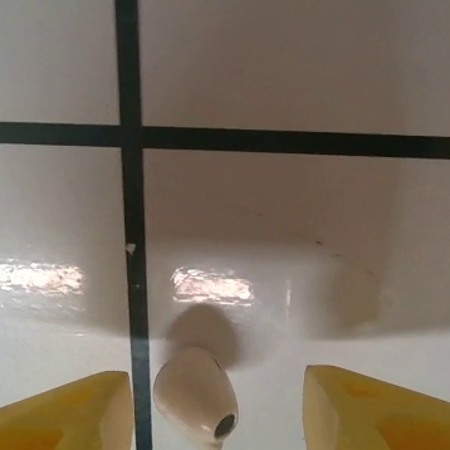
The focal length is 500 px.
the whitish-beige earbud lateral position vs fingertips (cm): 0.4 to the left
the whitish-beige earbud range from camera (cm): 9.6
wrist frame vert delta from the tool axis to the whitish-beige earbud (cm): 0.3 down
